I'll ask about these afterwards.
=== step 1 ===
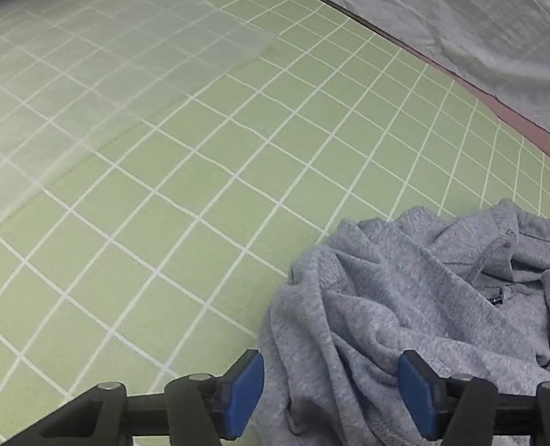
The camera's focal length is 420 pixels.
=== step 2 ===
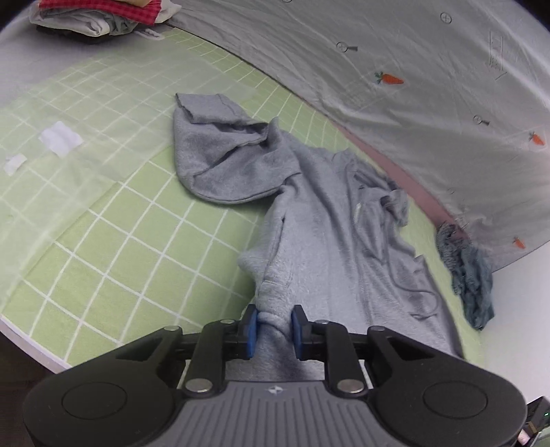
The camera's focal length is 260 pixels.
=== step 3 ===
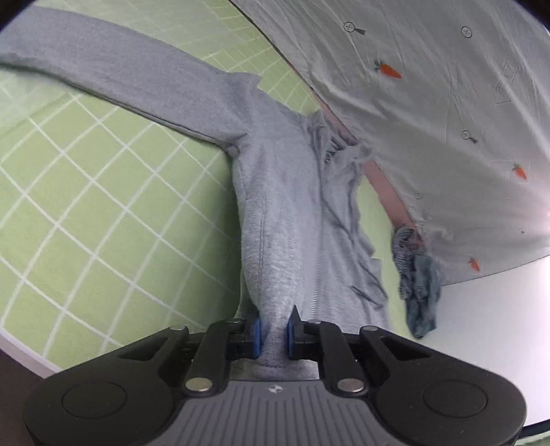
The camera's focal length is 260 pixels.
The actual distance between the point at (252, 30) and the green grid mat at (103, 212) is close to 54.6 cm.
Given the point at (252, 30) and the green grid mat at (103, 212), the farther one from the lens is the point at (252, 30).
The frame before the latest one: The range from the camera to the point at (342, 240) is 35.8 cm.
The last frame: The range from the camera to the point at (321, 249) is 36.8 cm.
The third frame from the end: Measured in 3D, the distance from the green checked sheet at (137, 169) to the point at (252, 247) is 10.1 cm.
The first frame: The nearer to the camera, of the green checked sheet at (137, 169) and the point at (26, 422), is the point at (26, 422).
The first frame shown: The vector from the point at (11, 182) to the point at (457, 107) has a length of 45.0 cm.
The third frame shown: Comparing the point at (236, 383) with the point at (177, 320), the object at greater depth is the point at (177, 320).
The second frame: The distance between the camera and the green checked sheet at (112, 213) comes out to 23.0 cm.
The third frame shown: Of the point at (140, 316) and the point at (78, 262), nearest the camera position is the point at (78, 262).
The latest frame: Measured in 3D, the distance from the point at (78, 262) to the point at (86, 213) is 3.7 cm.
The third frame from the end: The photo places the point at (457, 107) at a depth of 43.7 cm.
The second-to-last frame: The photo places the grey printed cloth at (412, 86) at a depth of 46.6 cm.
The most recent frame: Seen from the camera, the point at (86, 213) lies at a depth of 15.2 cm.
